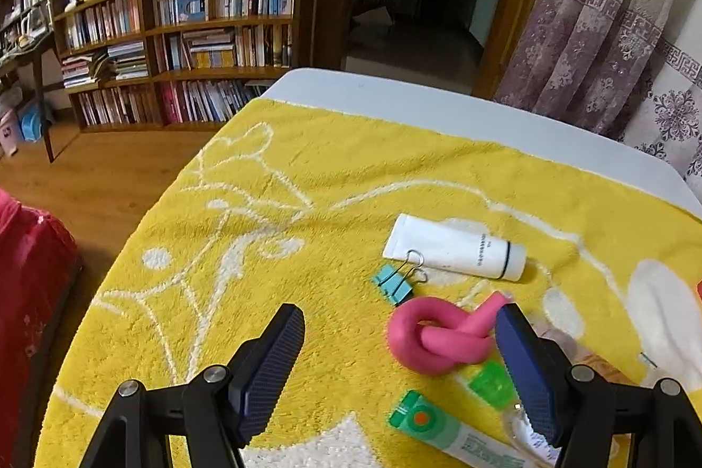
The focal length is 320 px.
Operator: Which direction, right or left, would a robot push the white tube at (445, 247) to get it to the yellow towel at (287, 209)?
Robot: Left
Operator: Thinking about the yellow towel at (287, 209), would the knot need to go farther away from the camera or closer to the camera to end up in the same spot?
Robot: Farther
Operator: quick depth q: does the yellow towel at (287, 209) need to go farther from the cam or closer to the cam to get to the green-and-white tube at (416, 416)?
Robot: Closer
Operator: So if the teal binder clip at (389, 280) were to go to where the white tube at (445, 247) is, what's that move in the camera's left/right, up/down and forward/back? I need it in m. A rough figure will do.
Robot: 0.04m right, 0.02m up and 0.02m forward
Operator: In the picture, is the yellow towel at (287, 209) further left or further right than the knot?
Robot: Left
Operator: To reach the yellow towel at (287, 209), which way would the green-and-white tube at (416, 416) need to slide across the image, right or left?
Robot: Left
